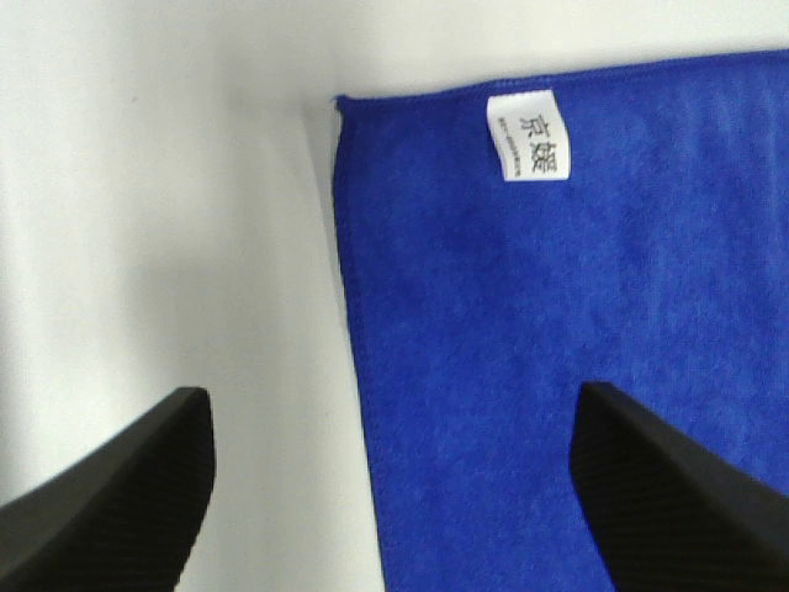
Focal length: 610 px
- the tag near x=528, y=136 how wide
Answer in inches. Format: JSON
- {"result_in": 1.1}
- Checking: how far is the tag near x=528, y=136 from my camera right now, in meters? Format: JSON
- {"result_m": 0.213}
